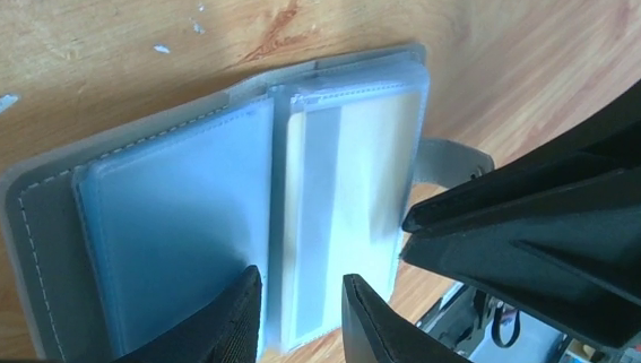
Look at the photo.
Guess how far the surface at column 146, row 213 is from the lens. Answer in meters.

0.105 m

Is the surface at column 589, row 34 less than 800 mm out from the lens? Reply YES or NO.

YES

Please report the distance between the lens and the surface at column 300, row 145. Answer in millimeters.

138 mm

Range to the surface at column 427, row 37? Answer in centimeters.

19.9 cm

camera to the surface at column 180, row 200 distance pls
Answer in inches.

4.4 in

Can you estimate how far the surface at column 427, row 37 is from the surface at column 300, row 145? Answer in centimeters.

9.0 cm

